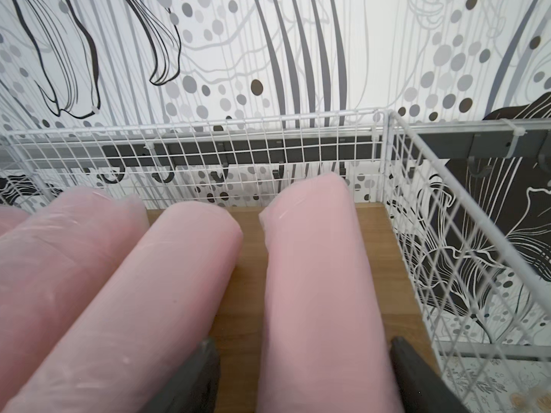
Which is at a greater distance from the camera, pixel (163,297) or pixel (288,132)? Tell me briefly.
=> My answer is pixel (288,132).
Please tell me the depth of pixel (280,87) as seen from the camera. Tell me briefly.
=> The camera is 11.8 inches from pixel (280,87).
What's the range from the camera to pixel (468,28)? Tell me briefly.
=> Somewhere near 9.1 inches.
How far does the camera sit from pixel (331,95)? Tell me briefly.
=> I'd estimate 11.6 inches.
